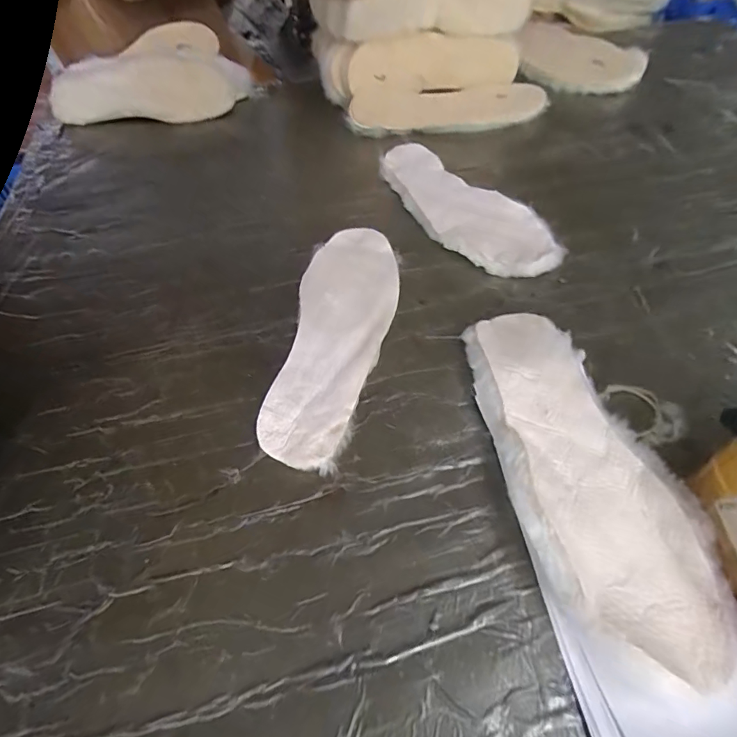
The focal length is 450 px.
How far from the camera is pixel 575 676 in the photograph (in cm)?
24.8

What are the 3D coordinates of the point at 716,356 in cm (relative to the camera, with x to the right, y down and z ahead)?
(29.4, -1.0, 38.0)

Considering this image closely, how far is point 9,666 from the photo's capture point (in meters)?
0.259

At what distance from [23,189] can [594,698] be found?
0.780m

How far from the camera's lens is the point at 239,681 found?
0.256 m

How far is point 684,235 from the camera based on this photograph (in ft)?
1.605

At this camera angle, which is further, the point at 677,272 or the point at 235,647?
the point at 677,272

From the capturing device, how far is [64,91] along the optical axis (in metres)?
0.676

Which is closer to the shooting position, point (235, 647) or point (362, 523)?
point (235, 647)

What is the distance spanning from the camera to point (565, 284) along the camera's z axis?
17.71 inches

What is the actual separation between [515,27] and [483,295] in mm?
499

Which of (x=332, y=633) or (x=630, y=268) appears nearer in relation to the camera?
(x=332, y=633)

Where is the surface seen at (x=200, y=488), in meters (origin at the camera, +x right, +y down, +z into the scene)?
(-0.123, 0.088, 0.329)

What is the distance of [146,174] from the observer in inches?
24.09

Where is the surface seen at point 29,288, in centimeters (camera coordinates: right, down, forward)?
(-35.4, -8.4, 46.9)

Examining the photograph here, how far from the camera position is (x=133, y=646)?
0.265m

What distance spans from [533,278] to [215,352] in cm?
31.8

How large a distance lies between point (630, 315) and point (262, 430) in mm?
348

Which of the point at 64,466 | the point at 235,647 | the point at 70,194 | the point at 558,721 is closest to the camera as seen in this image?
the point at 558,721

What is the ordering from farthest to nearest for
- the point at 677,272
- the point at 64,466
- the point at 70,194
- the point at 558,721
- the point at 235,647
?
the point at 70,194 → the point at 677,272 → the point at 64,466 → the point at 235,647 → the point at 558,721

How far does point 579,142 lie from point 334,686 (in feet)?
2.262

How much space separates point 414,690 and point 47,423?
337mm

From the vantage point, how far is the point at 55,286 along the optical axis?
47.2 centimetres
